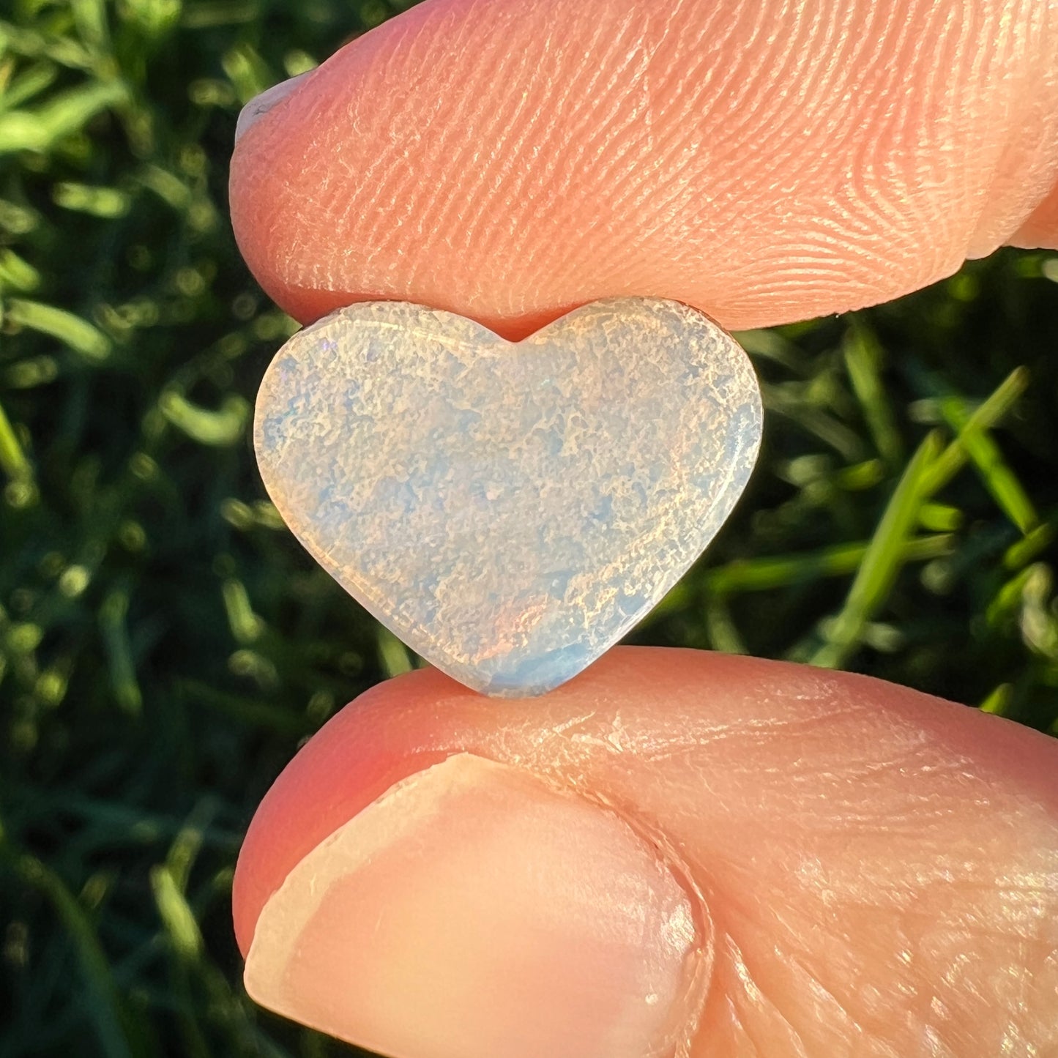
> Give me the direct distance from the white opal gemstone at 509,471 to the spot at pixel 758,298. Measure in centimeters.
Roughly 1.1 centimeters.
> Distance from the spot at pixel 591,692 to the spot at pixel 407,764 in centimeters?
About 0.6 centimeters, straight-line.
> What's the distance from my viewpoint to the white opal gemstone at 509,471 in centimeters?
Around 5.8 centimeters.
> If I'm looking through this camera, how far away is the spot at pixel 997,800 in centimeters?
Maybe 5.8 centimeters.
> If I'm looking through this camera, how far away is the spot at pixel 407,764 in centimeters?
Around 5.8 centimeters.
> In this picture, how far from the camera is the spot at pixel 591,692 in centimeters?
Around 5.9 centimeters.
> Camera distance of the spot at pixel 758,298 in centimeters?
Approximately 6.2 centimeters.
